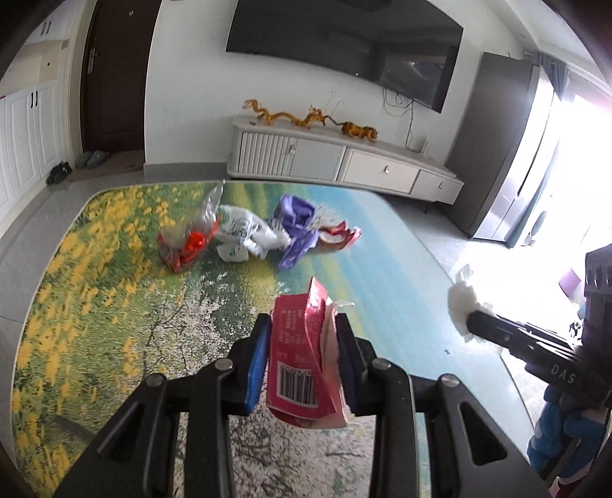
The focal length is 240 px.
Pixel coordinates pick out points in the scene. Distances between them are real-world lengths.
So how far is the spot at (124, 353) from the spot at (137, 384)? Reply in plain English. Somewhere around 0.03 m.
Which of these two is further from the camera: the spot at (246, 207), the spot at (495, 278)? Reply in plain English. The spot at (495, 278) lies farther out.
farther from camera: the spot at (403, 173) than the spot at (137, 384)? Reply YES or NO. YES
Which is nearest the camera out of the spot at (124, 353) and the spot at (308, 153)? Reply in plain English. I'd say the spot at (124, 353).
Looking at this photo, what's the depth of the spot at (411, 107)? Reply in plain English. Roughly 1.37 m from the viewpoint.
